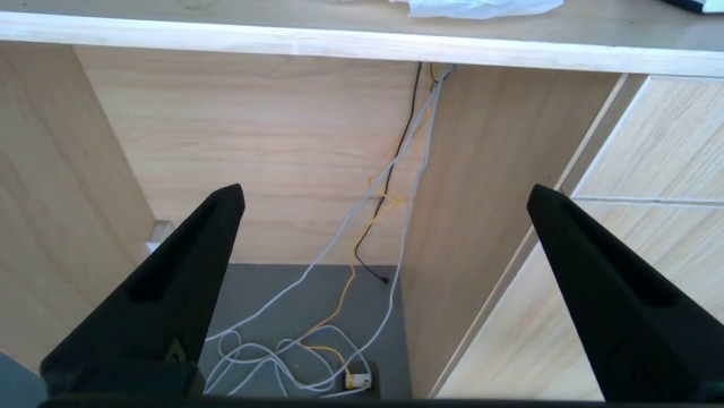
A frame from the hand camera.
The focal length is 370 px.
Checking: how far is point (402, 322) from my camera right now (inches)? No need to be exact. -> 44 inches
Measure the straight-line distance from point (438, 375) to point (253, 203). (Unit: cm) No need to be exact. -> 64 centimetres
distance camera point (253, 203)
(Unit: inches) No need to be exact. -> 41 inches
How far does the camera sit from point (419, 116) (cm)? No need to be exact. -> 81 centimetres
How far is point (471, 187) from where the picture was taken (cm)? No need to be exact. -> 61 centimetres
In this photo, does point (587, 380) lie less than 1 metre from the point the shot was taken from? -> Yes
